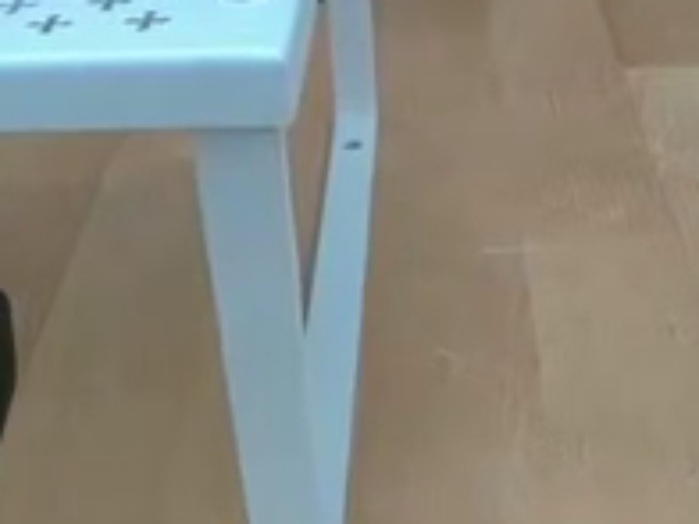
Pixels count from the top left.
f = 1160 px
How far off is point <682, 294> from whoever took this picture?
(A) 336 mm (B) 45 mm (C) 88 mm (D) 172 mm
A
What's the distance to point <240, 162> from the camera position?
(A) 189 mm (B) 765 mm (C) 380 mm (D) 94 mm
A
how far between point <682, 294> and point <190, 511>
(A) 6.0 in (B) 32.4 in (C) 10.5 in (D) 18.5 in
A
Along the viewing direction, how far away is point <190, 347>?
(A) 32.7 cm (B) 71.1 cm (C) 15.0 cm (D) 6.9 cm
A
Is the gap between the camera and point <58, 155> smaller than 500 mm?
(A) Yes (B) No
A
